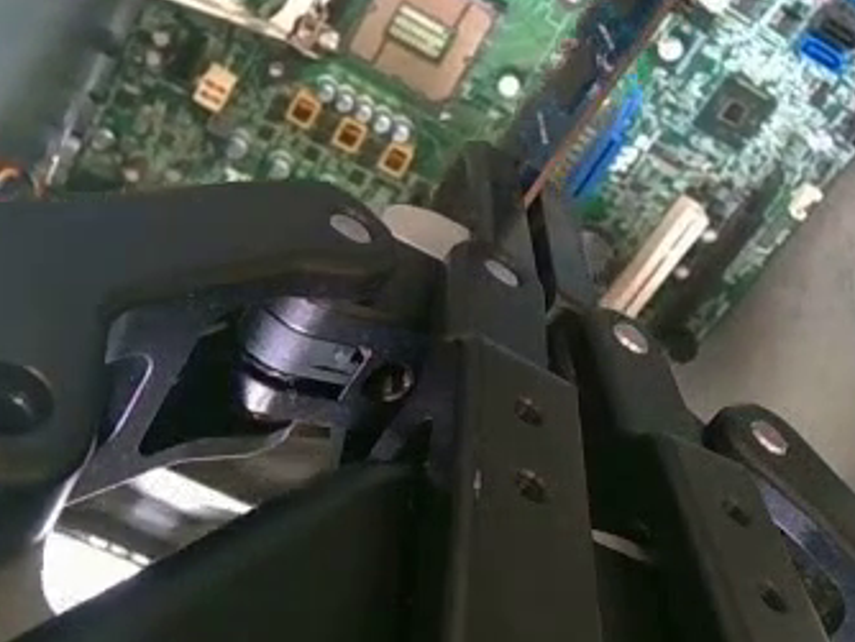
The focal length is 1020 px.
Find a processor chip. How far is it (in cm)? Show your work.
Location: (426, 26)
Edge pixels: (371, 2), (472, 58)
Size in pixels = sqrt((472 - 371)**2 + (58 - 2)**2) = 115 px
True size ~ 3.9 cm
Distance = focal length * true size / size in pixels = 1020 * 3.9 / 115 = 34.6 cm
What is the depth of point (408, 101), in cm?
35.9
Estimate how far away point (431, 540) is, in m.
0.077
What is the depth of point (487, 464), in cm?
8.2
